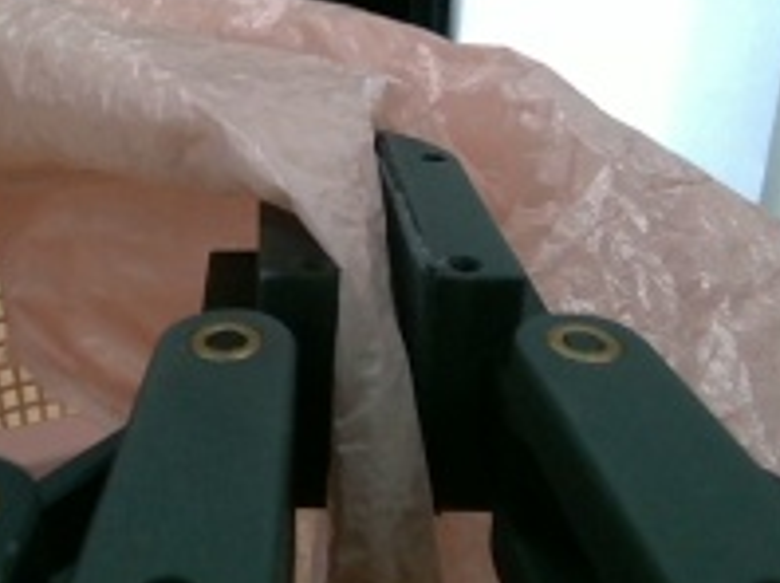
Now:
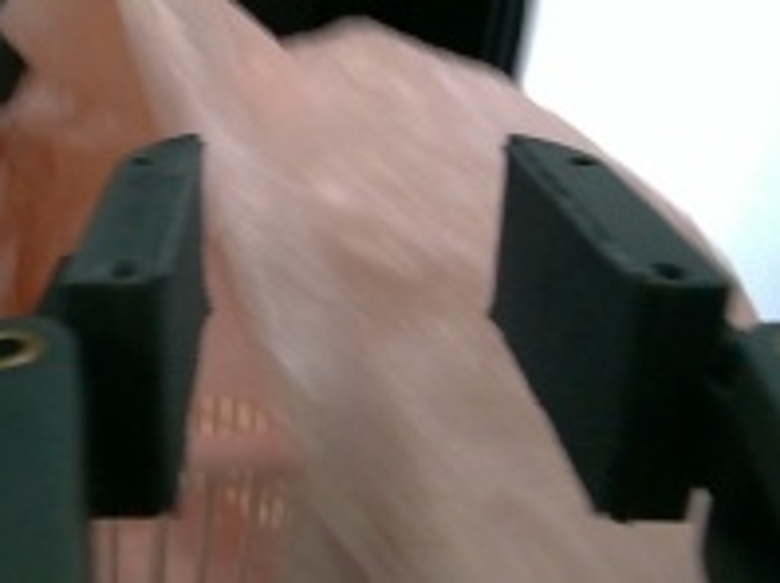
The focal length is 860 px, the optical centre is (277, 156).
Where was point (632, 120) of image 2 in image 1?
[568, 64]
